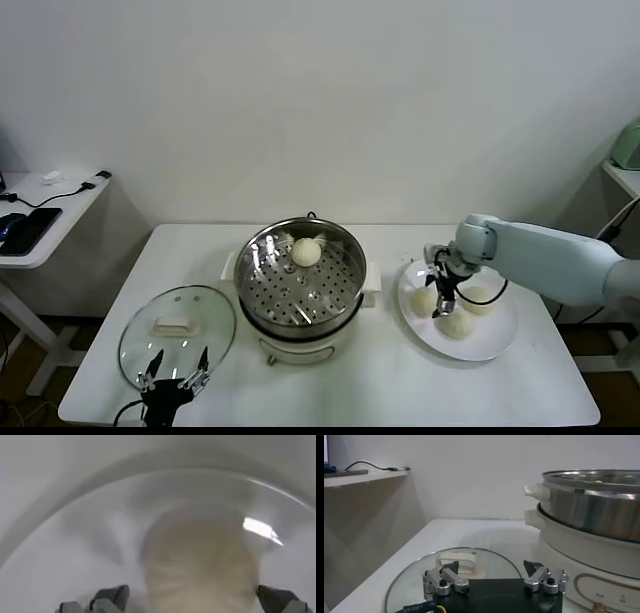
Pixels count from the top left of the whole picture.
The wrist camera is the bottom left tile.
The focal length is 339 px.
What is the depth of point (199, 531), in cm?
24.7
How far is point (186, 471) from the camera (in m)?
0.236
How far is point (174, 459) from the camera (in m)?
0.255
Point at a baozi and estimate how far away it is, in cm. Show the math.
Pixel: (200, 568)
Edge pixels: (140, 564), (258, 564)
Span in the image = 258 - 140 = 118 px
Physical span ≈ 8.8 cm
Distance from the camera = focal length * physical span / span in the image = 339 * 8.8 / 118 = 25.3 cm
